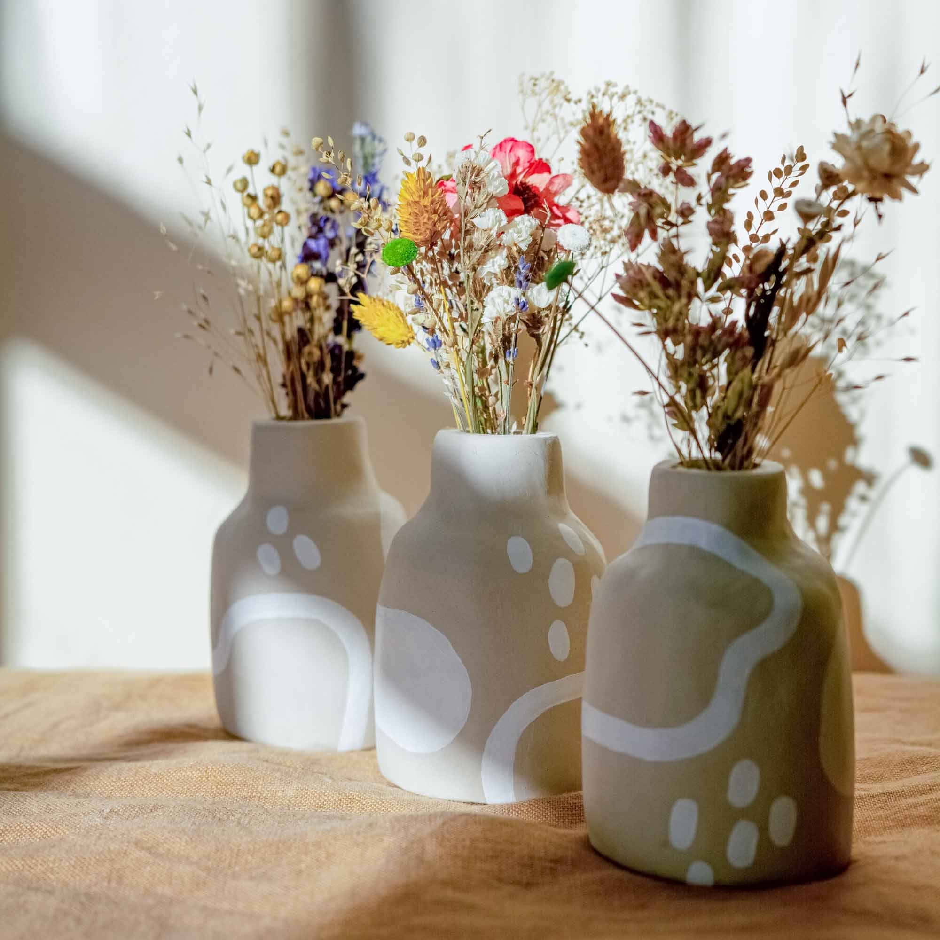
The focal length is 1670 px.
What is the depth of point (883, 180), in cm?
56.2
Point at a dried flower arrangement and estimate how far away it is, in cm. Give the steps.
Location: (751, 282)
Opposite edges: (680, 462), (855, 65)
Size in the image = sqrt((855 - 680)^2 + (462 - 65)^2) = 434 px
Physical size: about 15.9 cm
Depth = focal length * physical size / size in the image = 1670 * 15.9 / 434 = 61.2 cm
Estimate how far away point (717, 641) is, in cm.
58.8
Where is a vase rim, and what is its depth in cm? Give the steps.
Location: (724, 473)
Opposite edges: (653, 467), (786, 471)
Size in the image = sqrt((786 - 653)^2 + (471 - 467)^2) = 133 px
Physical size: about 4.9 cm
Depth = focal length * physical size / size in the image = 1670 * 4.9 / 133 = 61.5 cm
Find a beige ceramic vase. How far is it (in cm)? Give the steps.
Location: (721, 690)
Opposite edges: (709, 472), (724, 881)
Size in the image = sqrt((724 - 709)^2 + (881 - 472)^2) = 409 px
Physical size: about 14.7 cm
Depth = focal length * physical size / size in the image = 1670 * 14.7 / 409 = 60.0 cm
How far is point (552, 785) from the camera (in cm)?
69.6
